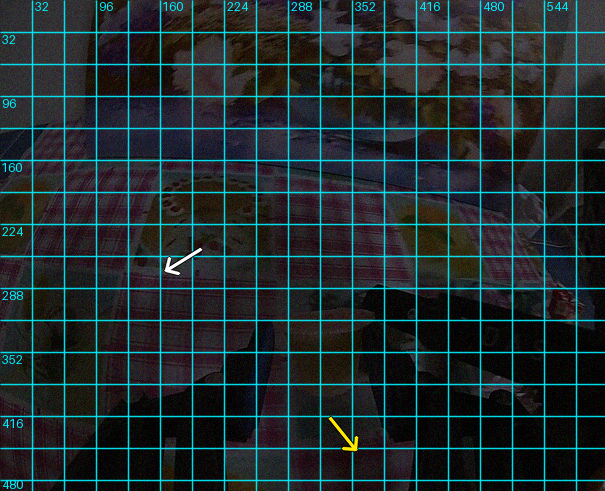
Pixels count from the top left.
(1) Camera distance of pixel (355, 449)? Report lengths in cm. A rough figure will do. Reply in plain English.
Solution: About 14 cm.
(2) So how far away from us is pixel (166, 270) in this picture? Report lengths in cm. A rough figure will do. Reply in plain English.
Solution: Looks like 19 cm.
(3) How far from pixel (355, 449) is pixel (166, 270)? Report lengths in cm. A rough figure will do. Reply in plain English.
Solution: Roughly 19 cm in a straight line.
